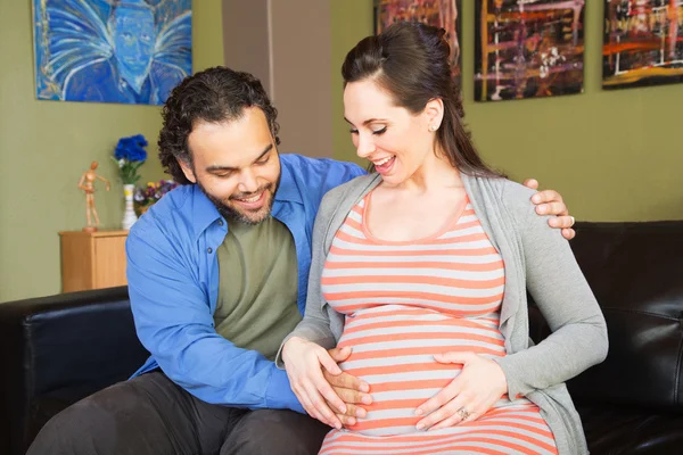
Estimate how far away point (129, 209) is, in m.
4.914
